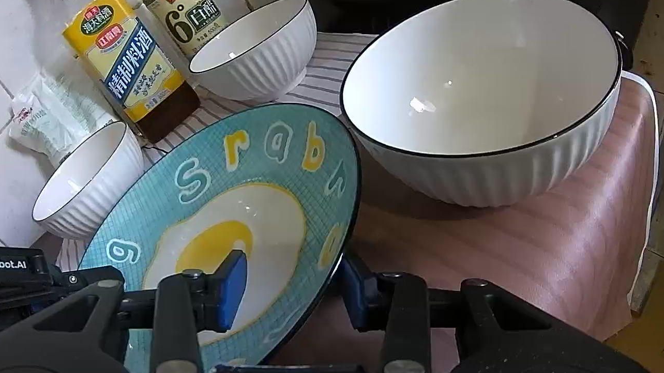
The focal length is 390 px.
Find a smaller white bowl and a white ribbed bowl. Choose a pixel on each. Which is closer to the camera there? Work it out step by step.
Smaller white bowl: at (256, 60), depth: about 28.0 cm
White ribbed bowl: at (486, 97), depth: about 17.1 cm
Compare the depths: 17.1 < 28.0
Closer to the camera: white ribbed bowl
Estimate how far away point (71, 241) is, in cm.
34.7
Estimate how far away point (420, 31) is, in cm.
18.4
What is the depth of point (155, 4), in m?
0.363
